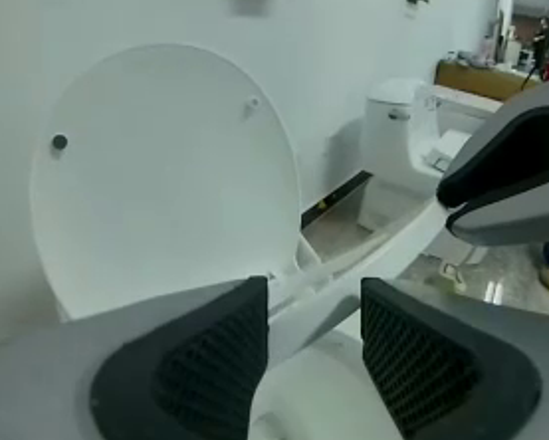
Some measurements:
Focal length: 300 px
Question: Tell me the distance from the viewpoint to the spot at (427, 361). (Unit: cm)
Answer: 7.1cm

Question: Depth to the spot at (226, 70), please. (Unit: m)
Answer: 0.368m

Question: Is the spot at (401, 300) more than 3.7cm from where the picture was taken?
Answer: Yes

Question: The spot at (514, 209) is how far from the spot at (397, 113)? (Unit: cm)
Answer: 94.3cm

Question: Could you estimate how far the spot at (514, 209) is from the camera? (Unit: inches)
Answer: 4.9in

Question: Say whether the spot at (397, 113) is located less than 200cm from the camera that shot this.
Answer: Yes

